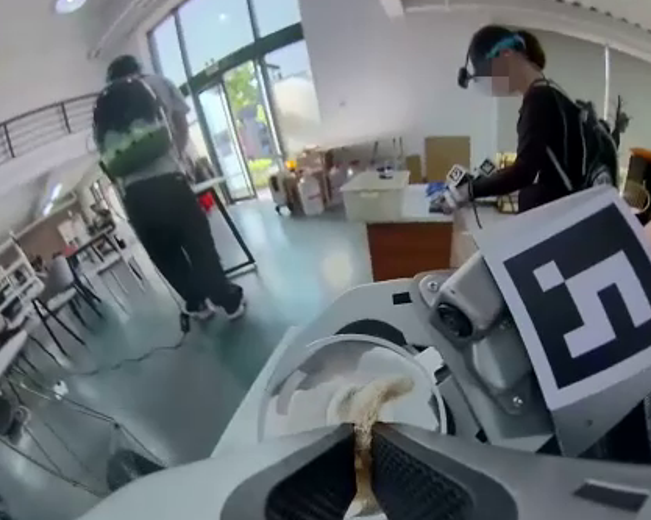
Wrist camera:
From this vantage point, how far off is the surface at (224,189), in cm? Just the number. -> 507.1
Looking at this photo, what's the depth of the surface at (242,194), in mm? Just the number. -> 5013
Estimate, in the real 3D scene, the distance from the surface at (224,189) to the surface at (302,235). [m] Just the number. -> 3.455
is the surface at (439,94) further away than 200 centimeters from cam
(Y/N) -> Y
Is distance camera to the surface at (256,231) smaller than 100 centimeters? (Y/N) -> N
